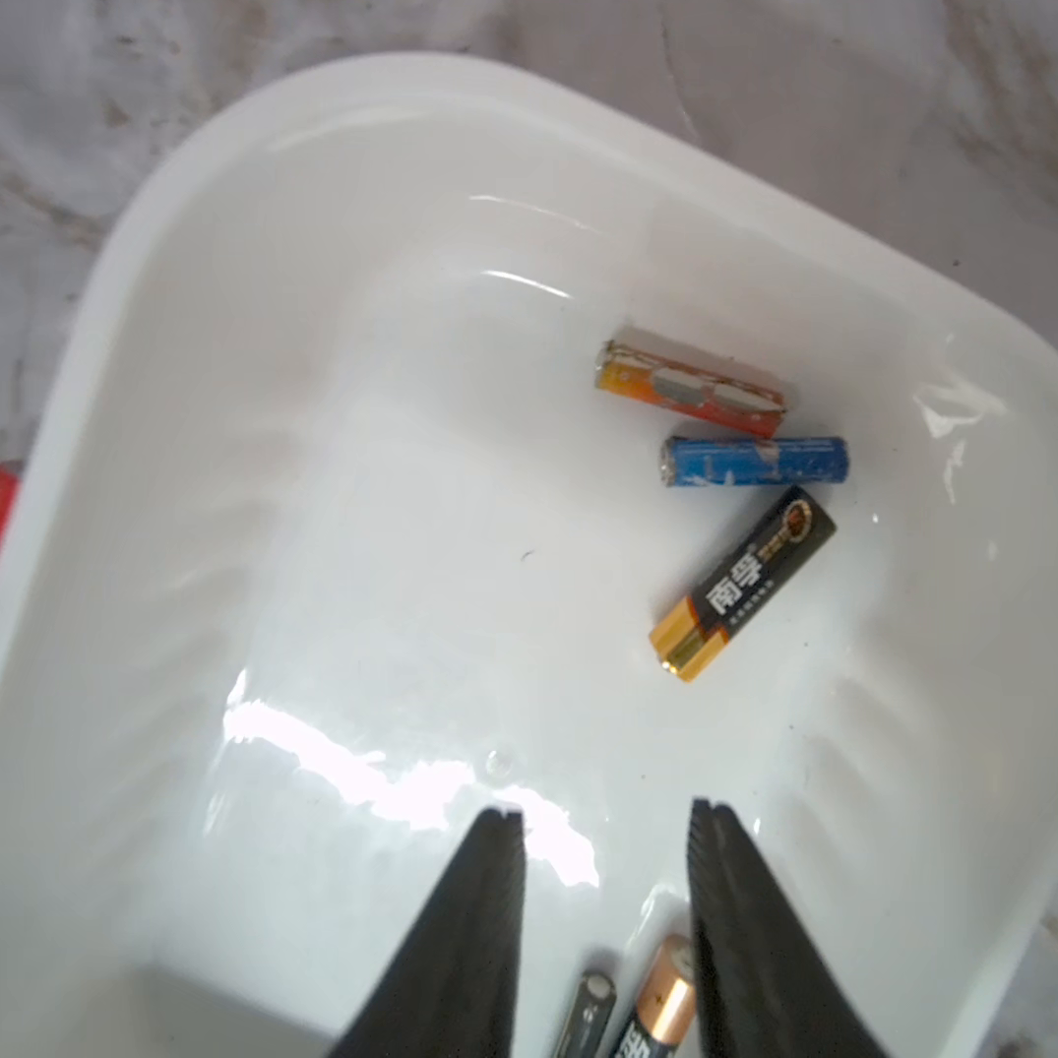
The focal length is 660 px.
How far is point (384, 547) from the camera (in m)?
0.158
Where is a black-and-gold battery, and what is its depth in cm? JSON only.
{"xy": [795, 527], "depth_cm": 15.3}
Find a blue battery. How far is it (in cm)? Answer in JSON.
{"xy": [697, 461], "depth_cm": 15.1}
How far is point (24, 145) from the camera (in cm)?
14.6
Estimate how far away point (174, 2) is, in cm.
14.4
